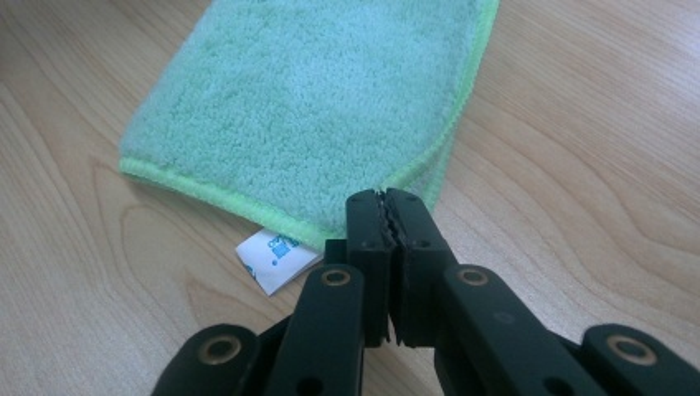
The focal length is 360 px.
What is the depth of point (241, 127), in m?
0.133
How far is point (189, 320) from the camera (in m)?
0.121
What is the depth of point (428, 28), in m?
0.160
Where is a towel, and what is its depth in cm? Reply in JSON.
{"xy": [297, 113], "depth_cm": 13.6}
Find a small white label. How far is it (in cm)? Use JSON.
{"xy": [276, 258], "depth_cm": 12.5}
